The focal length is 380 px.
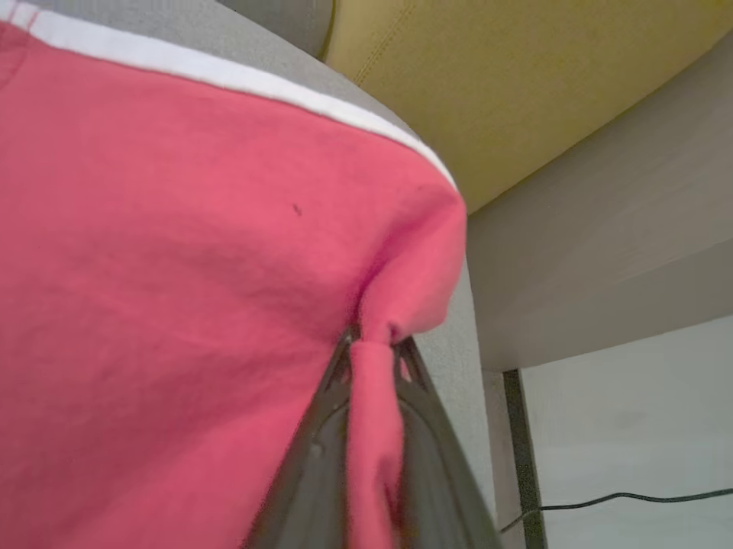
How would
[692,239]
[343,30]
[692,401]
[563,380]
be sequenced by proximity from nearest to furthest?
1. [692,239]
2. [343,30]
3. [692,401]
4. [563,380]

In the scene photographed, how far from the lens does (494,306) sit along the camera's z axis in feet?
1.80

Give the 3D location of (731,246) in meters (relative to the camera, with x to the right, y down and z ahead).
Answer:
(0.357, -0.028, 0.356)

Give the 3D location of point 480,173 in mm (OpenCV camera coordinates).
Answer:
(155, -136, 520)

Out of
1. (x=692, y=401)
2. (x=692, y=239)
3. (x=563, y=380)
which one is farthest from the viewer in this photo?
(x=563, y=380)

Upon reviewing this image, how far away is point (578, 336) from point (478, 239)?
0.705 ft

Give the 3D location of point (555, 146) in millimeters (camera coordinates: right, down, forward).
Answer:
(239, -161, 484)

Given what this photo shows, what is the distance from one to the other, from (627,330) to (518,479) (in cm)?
34.4

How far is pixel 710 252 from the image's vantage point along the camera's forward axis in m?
0.36

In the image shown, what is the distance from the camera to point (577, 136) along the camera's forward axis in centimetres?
47.1

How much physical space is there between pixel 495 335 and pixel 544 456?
273mm

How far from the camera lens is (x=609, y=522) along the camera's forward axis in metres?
0.54

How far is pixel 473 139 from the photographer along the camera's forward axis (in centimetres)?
47.0

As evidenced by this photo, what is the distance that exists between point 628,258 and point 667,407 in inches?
11.15

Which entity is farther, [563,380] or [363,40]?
[563,380]

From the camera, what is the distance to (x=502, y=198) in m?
0.57

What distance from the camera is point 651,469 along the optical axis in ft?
1.70

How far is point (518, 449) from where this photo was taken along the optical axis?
69.1cm

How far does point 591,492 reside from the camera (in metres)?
0.57

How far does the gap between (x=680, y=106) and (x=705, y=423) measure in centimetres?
41.3

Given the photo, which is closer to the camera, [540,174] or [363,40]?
[363,40]

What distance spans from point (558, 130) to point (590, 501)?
567mm

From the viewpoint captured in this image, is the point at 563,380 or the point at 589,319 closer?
the point at 589,319
